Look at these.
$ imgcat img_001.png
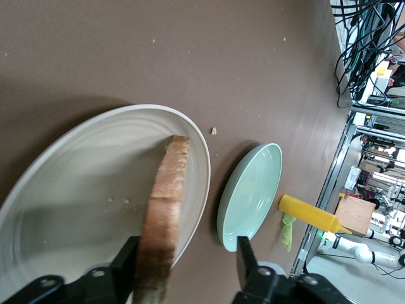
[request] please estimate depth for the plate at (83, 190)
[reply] approximately 18.1 cm
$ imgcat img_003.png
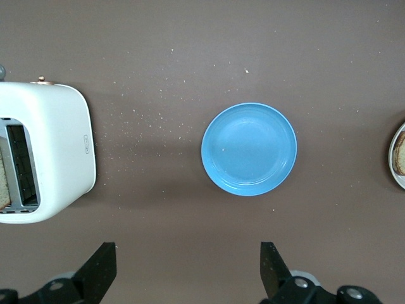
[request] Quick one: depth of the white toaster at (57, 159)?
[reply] approximately 38.7 cm
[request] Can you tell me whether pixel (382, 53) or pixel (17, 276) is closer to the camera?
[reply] pixel (382, 53)
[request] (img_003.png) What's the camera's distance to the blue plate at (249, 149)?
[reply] approximately 52.6 cm
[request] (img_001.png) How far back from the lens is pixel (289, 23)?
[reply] approximately 38.1 cm
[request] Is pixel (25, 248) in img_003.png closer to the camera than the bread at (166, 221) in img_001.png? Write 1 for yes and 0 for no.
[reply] 0
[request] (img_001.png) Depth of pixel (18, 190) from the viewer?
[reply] approximately 13.9 cm
